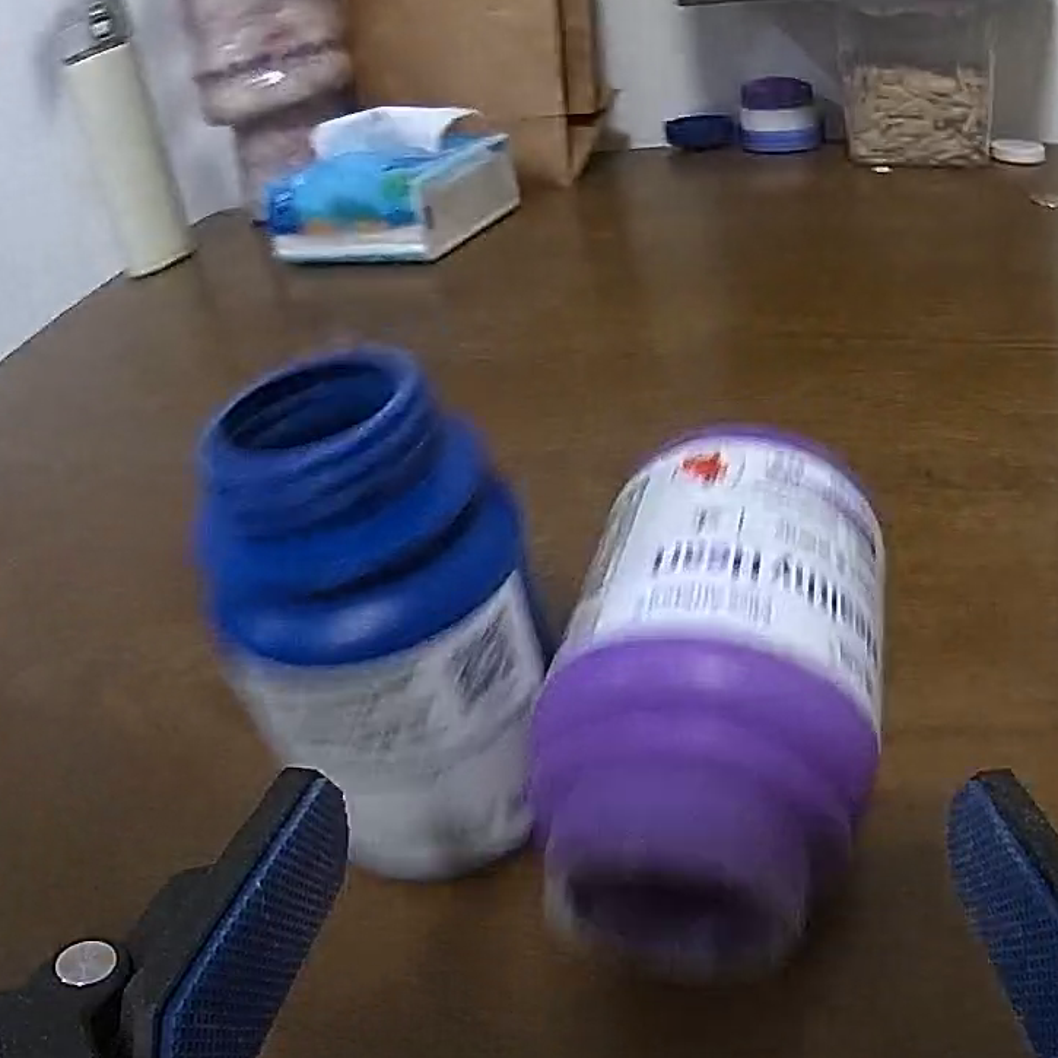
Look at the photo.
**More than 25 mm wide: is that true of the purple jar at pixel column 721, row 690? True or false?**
True

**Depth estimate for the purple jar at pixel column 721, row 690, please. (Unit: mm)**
Roughly 137 mm

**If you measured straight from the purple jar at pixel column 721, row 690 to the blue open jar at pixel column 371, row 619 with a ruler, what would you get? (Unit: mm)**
Roughly 57 mm

